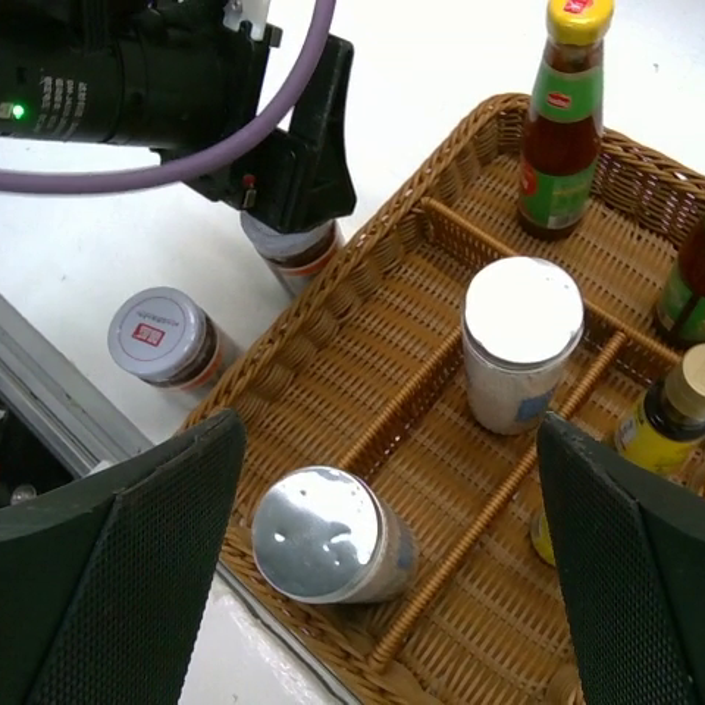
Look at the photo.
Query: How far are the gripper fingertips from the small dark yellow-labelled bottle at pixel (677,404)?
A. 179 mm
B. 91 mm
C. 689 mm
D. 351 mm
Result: A
